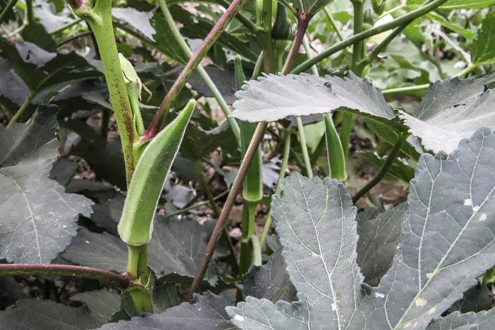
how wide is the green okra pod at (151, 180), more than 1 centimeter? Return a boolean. True
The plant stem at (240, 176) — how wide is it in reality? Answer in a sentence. My estimate is 0.7 centimeters.
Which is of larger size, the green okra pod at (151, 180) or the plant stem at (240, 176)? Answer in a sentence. It's the plant stem.
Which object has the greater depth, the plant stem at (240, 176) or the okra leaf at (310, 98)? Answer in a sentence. The more distant is the plant stem.
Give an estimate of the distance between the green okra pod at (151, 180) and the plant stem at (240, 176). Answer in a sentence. It comes to 11.2 centimeters.
